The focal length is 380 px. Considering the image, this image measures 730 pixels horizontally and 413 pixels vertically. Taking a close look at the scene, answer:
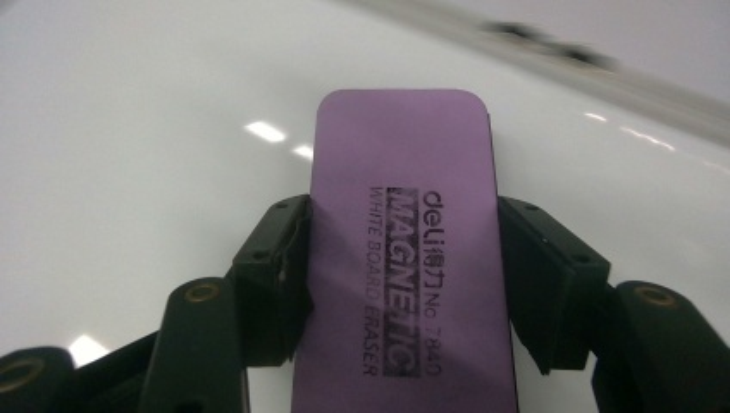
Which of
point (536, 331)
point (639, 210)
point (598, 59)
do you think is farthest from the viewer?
point (598, 59)

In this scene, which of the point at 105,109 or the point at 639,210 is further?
the point at 105,109

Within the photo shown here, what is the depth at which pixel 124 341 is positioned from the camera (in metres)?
0.12

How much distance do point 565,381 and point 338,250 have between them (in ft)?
0.26

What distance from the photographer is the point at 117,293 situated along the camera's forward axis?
0.400 feet

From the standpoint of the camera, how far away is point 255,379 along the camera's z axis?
0.335 ft

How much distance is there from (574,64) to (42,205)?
0.21 metres

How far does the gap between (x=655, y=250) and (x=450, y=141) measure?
85mm

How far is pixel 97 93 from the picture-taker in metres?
0.15

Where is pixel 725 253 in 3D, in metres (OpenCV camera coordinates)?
(0.117, 0.016, 0.121)

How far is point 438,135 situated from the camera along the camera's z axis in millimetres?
95

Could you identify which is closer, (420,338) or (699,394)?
(699,394)

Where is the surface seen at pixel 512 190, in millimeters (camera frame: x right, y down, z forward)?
(52, -6, 130)

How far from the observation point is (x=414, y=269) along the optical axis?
8.6 cm

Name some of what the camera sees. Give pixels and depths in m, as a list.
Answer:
- board [129, 129]: 0.144 m
- eraser [405, 172]: 0.092 m

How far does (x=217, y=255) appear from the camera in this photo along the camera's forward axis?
125 millimetres

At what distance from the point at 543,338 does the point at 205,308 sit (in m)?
0.06

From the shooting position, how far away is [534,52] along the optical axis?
149 mm
